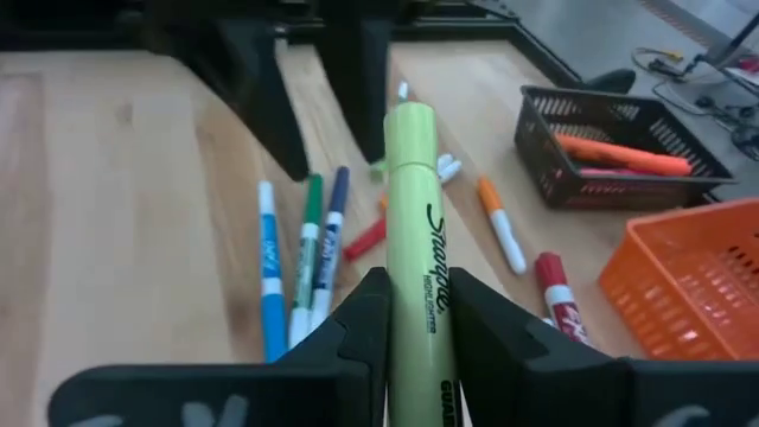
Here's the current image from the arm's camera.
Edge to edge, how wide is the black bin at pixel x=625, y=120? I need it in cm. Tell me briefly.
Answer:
Looks like 16.2 cm.
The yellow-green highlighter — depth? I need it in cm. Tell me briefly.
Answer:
8.1 cm from the camera.
